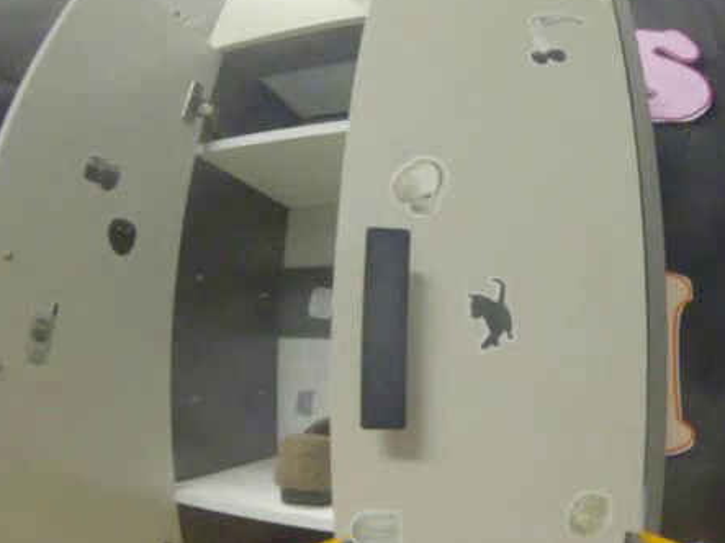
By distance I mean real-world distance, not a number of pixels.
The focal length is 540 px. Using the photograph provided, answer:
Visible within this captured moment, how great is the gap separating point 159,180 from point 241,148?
12.6 cm

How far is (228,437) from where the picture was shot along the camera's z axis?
0.646m

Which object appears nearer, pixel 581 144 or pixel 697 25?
pixel 581 144

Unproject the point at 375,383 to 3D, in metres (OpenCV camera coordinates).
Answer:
(0.007, 0.081, 0.328)

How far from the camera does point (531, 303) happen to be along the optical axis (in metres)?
0.371

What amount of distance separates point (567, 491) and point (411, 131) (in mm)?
333

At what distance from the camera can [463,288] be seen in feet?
1.197

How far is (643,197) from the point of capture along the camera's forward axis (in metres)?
0.402

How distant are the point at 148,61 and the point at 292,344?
0.505 m

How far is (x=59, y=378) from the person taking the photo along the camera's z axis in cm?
38.8

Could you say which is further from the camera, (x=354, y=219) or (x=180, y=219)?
(x=180, y=219)

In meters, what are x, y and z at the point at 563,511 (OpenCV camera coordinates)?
(0.148, 0.208, 0.340)

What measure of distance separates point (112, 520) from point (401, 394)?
0.335m

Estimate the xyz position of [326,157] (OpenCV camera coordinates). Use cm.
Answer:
(-4.9, -16.1, 64.3)

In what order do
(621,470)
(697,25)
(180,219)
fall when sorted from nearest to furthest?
(621,470) < (180,219) < (697,25)

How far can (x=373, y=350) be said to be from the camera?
333 mm

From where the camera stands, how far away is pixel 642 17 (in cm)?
76.9

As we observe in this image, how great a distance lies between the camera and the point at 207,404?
0.611m

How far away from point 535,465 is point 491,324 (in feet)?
0.410

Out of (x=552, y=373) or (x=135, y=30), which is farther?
(x=135, y=30)

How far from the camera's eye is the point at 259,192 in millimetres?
763

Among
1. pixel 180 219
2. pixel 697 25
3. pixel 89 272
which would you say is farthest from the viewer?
pixel 697 25

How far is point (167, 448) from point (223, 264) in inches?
10.73
